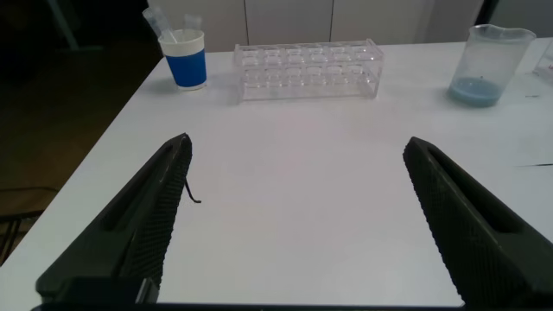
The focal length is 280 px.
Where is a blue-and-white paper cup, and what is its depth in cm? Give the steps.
Pixel: (185, 52)
Edges: (180, 30), (184, 89)
Apparent size = √((184 - 180)² + (89 - 30)²) = 59 px
Physical size ≈ 10.4 cm
Depth = focal length × physical size / apparent size = 280 × 10.4 / 59 = 49.4 cm
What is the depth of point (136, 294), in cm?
5.7
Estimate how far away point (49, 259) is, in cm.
27.2
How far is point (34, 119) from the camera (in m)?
1.958
